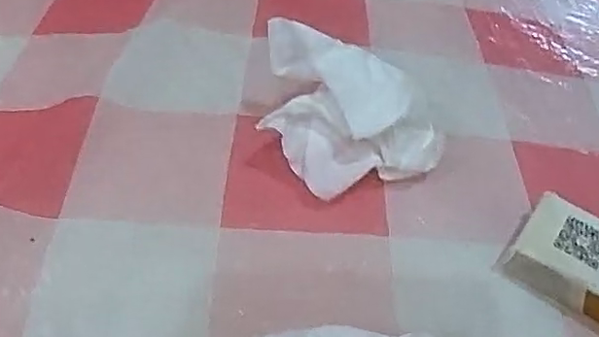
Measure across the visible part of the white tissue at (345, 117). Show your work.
Actual span ≈ 7.1 cm
Endpoints: (269, 21), (394, 179)
Span in pixels = √((394 - 269)² + (179 - 21)²) = 201 px
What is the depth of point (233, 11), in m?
0.269
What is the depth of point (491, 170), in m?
0.228
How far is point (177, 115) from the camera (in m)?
0.216
